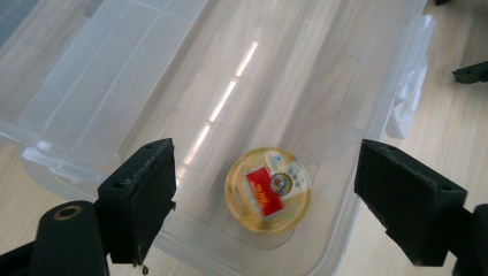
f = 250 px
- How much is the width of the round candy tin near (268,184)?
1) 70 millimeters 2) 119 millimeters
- 1)
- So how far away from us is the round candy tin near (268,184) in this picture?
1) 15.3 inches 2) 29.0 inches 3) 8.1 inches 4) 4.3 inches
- 3)
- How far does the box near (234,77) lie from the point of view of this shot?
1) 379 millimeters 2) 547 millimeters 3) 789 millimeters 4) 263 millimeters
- 4)
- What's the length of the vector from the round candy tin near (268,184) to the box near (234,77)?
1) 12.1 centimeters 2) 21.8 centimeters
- 1)
